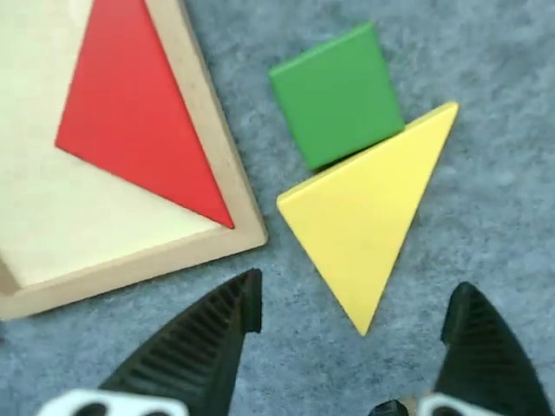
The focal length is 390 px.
In terms of distance to the camera, between point (3, 339) and the green square at (337, 91) the larger belongs to point (3, 339).
The red triangle at (130, 112) and the green square at (337, 91) sit about seven centimetres from each other.
By my estimate, the red triangle at (130, 112) is thirteen centimetres from the camera.
Weighing point (97, 173) against point (420, 344) for camera distance, the nearer is point (97, 173).
The range from the camera to the yellow triangle at (364, 217) is fourteen centimetres.
